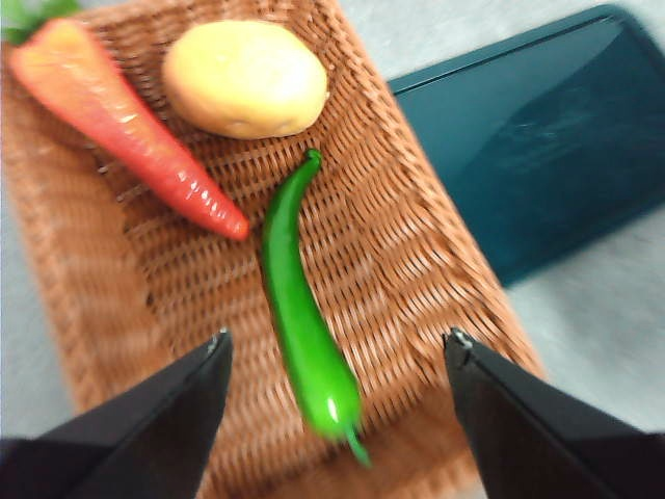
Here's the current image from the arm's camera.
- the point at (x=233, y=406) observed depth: 0.25 m.
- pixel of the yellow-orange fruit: (x=246, y=78)
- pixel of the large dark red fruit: Not found.
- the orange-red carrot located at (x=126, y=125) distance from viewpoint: 0.23 m.
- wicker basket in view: True.
